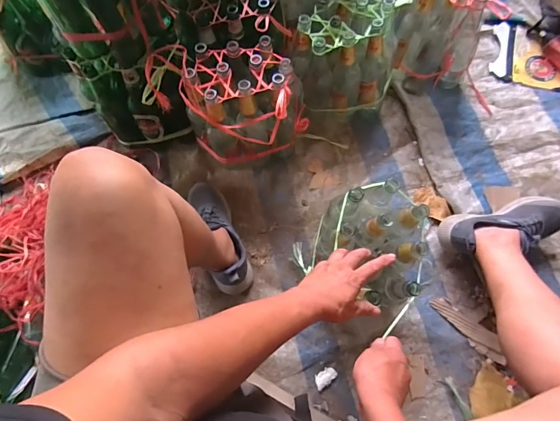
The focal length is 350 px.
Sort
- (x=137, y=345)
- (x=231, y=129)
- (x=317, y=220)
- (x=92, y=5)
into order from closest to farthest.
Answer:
(x=137, y=345), (x=92, y=5), (x=231, y=129), (x=317, y=220)

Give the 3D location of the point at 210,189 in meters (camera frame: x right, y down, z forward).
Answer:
(-0.167, -0.052, 0.846)

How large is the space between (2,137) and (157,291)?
2.840ft

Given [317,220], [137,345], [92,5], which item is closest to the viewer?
[137,345]

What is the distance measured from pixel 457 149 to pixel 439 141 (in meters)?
0.048

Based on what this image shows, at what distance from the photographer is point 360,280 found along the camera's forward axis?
546 millimetres

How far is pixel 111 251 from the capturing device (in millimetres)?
330

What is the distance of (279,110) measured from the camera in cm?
68.5

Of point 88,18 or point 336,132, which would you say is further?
point 336,132

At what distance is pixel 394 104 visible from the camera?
96.9cm

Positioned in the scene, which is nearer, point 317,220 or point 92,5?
point 92,5

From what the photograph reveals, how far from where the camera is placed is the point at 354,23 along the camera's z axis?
816 millimetres

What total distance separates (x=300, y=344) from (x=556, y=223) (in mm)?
626

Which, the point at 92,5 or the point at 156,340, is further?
the point at 92,5

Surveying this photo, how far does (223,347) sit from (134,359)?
0.086 metres

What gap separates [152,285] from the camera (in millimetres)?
359

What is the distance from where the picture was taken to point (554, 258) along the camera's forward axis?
82.9 centimetres

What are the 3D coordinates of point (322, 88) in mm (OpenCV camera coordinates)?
(102, -292, 845)

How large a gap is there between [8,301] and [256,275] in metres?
0.520

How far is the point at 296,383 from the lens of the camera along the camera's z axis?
30.56 inches

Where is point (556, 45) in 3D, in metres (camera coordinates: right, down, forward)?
(0.754, -0.449, 0.958)

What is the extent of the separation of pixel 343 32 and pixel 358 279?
52.2cm

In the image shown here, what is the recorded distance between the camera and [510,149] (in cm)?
91.8
